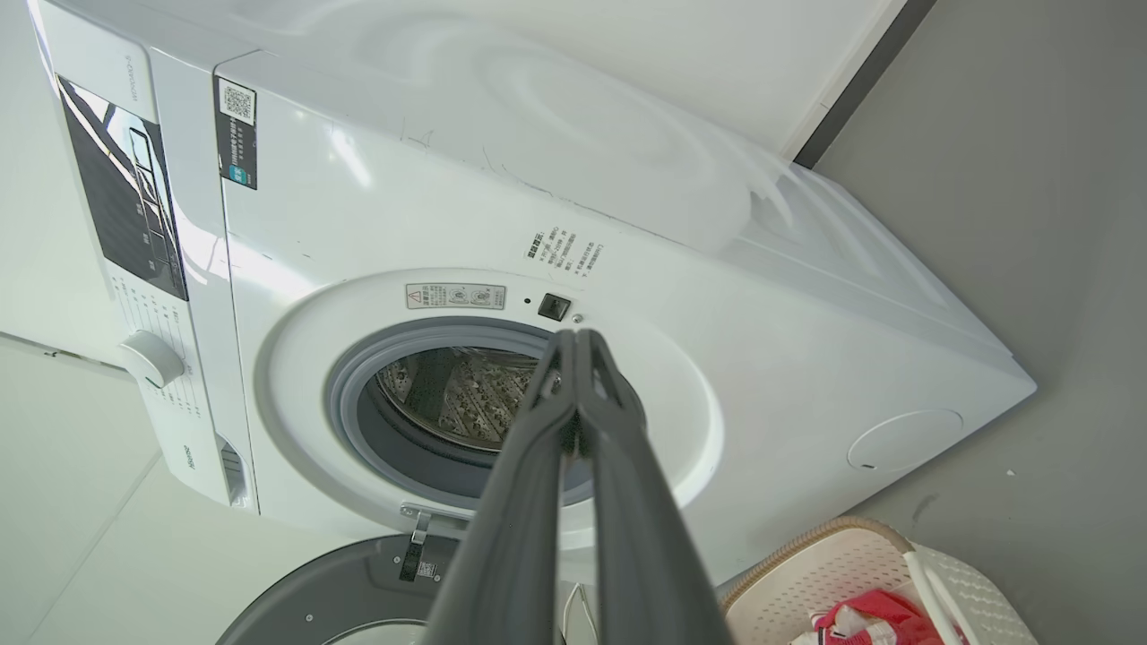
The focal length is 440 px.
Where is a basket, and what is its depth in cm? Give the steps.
Location: (849, 558)
Endpoints: (738, 580), (989, 580)
Size in pixels = 989 - 738 = 251 px
True size ≈ 23.3 cm
Distance = focal length × true size / size in pixels = 440 × 23.3 / 251 = 40.8 cm
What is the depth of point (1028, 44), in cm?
51.0
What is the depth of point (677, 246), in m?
0.303
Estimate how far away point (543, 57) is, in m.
0.581
